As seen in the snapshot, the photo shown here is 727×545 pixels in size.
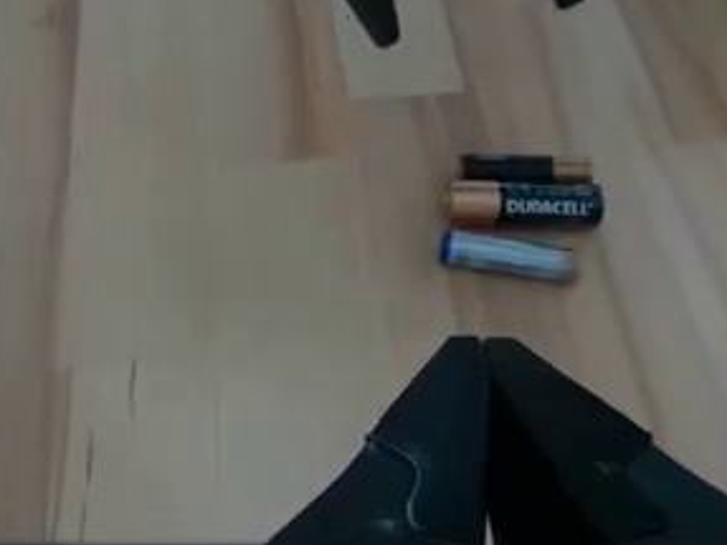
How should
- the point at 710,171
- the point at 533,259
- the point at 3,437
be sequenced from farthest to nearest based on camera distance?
the point at 710,171 > the point at 533,259 > the point at 3,437

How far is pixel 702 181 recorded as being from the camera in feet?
0.899

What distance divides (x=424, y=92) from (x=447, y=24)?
1.49 inches

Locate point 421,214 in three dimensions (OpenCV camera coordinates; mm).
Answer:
(19, -19, 261)

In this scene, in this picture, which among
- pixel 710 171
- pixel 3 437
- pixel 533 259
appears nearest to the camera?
pixel 3 437

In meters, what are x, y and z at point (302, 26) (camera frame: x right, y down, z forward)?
(-0.022, -0.091, 0.302)

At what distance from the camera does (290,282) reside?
0.245 m

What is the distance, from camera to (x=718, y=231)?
264 mm

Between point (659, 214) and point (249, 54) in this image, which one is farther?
point (249, 54)

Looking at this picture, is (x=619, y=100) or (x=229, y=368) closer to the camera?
(x=229, y=368)

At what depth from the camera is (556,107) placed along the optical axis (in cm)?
28.8

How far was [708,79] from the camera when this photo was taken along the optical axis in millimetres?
300

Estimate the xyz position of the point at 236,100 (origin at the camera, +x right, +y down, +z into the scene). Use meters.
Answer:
(-0.043, -0.059, 0.281)

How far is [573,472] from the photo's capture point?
0.069 m

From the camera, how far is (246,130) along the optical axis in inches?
10.79

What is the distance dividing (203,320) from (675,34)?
0.211 metres

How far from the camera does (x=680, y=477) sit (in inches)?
2.66

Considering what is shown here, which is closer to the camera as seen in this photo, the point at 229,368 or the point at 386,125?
the point at 229,368

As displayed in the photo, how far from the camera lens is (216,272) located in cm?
24.6

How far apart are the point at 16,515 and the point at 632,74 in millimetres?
245

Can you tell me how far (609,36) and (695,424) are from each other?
0.156 metres

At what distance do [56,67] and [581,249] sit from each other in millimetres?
187

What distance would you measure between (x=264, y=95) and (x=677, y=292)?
151 mm
